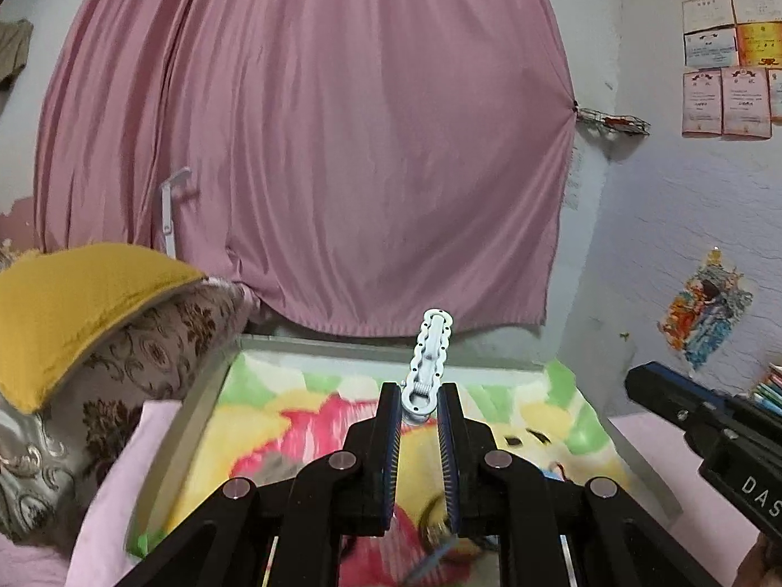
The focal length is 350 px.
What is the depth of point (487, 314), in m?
1.42
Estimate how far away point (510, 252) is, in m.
1.33
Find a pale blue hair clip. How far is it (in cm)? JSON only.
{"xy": [431, 359], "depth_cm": 14.5}
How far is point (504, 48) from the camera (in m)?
1.01
